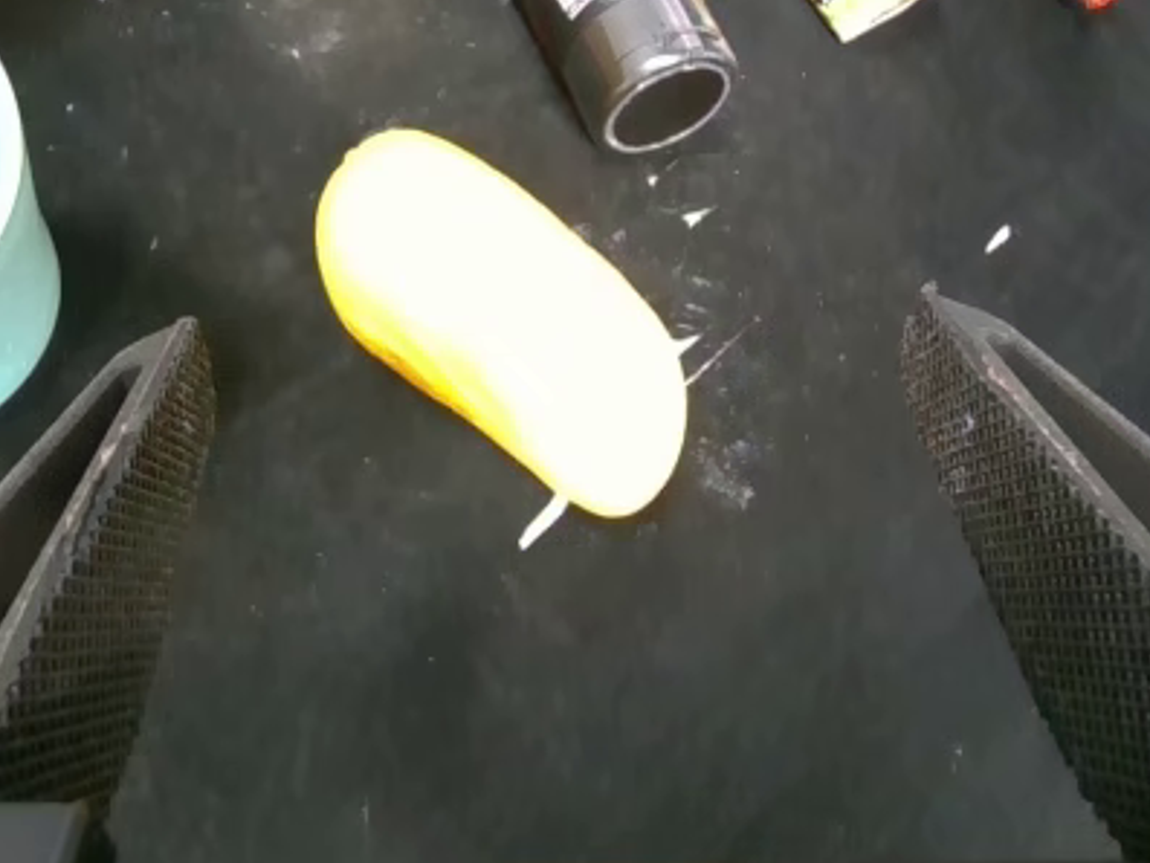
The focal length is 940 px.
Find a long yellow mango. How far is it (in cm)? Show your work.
Location: (476, 296)
Endpoints: (330, 183), (680, 445)
Size in pixels = √((680 − 330)² + (445 − 183)²) = 437 px
Physical size ≈ 11.5 cm
Distance from the camera = focal length × physical size / size in pixels = 940 × 11.5 / 437 = 24.7 cm
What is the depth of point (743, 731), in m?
0.269
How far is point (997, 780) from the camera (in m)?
0.291
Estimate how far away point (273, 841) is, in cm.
22.7
